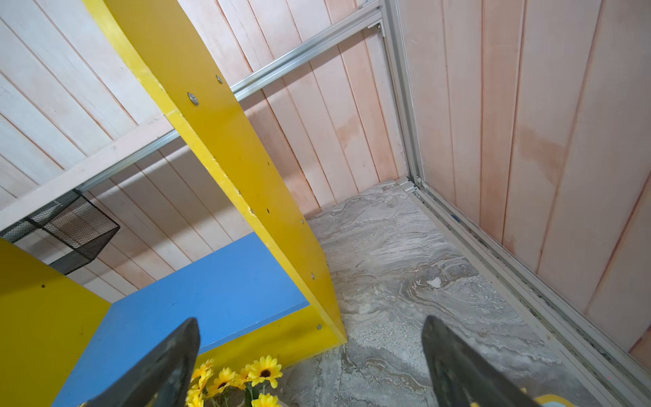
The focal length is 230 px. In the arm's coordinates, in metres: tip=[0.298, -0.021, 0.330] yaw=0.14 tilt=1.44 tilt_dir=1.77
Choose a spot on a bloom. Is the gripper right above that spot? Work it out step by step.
Bloom: pixel (265, 368)
Spot straight below the gripper: below the picture
Offset right in the picture ≈ -0.144 m
Offset up in the picture ≈ 0.069 m
Picture right, in the arm's axes = (cos(yaw), sin(yaw)) = (cos(0.14), sin(0.14)) = (0.990, 0.140)
Picture up, in the arm's axes = (-sin(yaw), cos(yaw)) = (-0.140, 0.990)
Move = offset right · picture right + offset up · picture up = -0.144 · (0.990, 0.140) + 0.069 · (-0.140, 0.990) = (-0.152, 0.048) m
New position = tip + move = (0.298, -0.021) + (-0.152, 0.048) = (0.146, 0.027) m
Length of the move = √((-0.152)² + 0.048²) = 0.159 m
Lined up (within 0.02 m)? 0.159 ≥ 0.02, so no
